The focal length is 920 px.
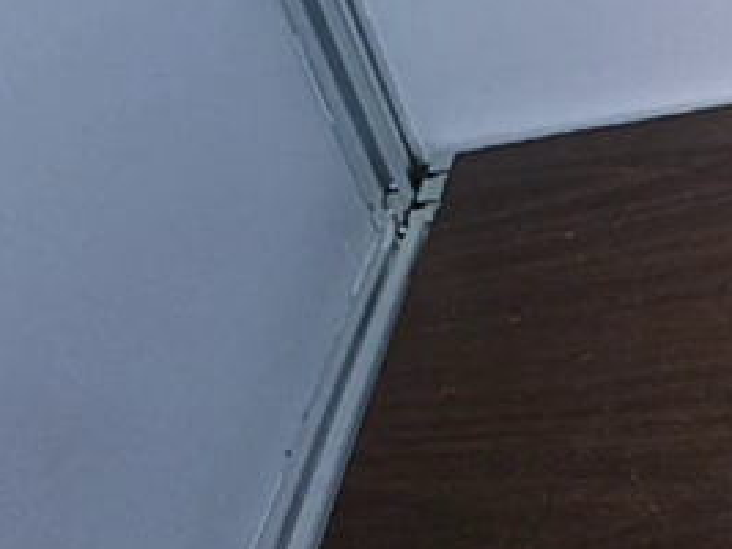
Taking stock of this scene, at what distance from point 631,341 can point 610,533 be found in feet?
0.286

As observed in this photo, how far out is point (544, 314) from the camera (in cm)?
36.0

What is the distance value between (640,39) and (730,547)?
0.982ft

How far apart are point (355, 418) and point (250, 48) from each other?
182 mm

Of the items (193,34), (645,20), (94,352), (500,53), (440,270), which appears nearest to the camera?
(94,352)

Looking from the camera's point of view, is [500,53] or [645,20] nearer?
[645,20]

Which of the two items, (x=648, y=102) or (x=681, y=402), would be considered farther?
(x=648, y=102)

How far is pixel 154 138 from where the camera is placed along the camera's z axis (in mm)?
353

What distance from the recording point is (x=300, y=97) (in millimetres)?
464

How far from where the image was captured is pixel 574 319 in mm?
352

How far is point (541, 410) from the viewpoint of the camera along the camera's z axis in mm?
319

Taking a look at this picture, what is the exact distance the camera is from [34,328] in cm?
28.0

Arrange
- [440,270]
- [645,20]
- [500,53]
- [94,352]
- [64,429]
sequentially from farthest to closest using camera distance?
[500,53]
[645,20]
[440,270]
[94,352]
[64,429]

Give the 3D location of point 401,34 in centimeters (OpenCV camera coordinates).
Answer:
(1.8, -13.2, 50.0)

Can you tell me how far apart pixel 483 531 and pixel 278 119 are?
0.766 feet

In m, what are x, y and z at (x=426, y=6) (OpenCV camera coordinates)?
(0.031, -0.145, 0.486)

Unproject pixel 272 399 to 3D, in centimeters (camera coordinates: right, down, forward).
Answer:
(-4.0, 5.3, 38.9)

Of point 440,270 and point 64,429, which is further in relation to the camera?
point 440,270

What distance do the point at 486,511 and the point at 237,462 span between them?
0.110 metres

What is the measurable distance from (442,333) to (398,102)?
0.626 ft

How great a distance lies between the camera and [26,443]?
0.873 feet

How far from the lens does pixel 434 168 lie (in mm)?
528

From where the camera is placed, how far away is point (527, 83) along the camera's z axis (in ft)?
1.618
